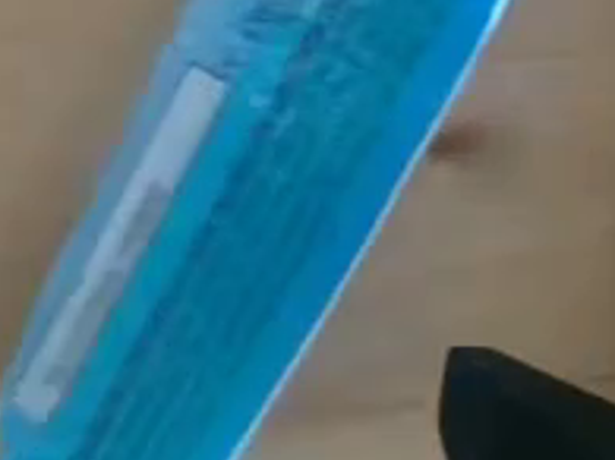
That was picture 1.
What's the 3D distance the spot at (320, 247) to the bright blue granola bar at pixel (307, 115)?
0.6 in
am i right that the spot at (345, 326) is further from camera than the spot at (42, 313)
yes
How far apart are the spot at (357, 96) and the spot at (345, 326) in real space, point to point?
1.5 in
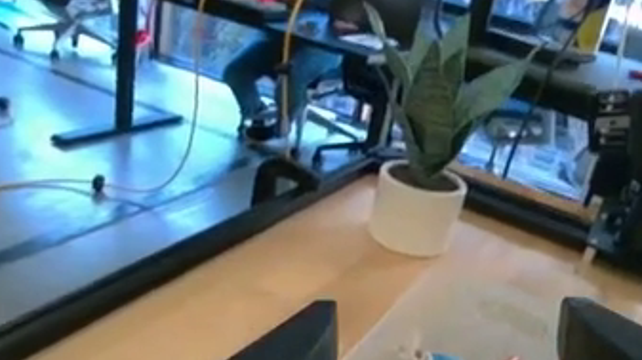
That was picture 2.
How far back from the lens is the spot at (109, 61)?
165.8 in
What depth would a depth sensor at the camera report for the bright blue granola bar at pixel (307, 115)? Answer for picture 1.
4.6 in
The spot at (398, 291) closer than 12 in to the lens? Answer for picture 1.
yes
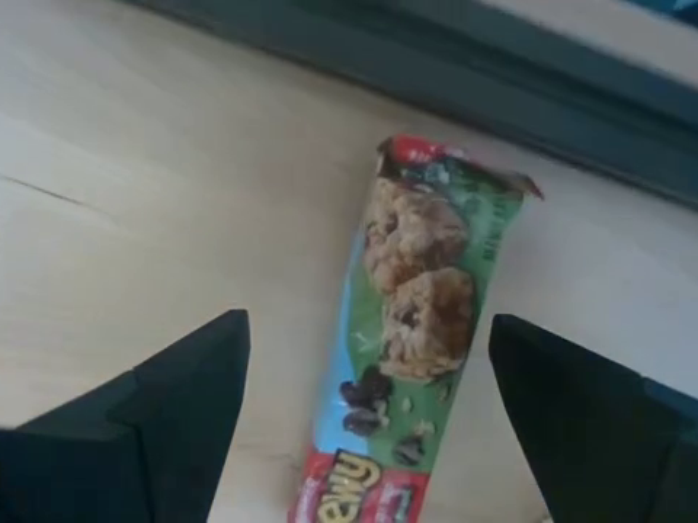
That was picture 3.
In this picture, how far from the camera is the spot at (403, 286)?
4.3 in
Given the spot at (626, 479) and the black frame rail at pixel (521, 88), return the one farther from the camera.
the black frame rail at pixel (521, 88)
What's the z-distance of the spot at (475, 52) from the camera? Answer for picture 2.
45.4 in
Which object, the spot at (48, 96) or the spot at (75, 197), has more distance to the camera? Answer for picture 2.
the spot at (48, 96)
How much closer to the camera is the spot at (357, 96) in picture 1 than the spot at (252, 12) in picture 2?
83.9 in
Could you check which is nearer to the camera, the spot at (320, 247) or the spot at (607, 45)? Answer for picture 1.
the spot at (320, 247)
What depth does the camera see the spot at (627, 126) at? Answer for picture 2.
21.1 in
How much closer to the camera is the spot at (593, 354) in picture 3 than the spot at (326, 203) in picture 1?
1.4 in
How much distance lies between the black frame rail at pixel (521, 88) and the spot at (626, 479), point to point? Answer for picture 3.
3.0 in
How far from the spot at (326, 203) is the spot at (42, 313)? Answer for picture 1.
1.4 in
